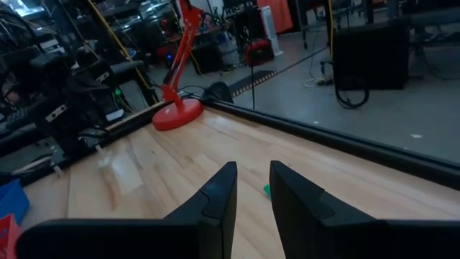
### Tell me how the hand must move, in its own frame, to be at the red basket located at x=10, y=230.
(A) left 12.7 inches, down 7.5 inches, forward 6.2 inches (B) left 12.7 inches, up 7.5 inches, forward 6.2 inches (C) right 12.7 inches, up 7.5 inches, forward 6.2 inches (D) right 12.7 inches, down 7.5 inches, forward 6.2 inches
(A) left 12.7 inches, down 7.5 inches, forward 6.2 inches

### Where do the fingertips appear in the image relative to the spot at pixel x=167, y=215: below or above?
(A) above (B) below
(A) above

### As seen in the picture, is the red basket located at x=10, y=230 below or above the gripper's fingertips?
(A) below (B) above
(A) below

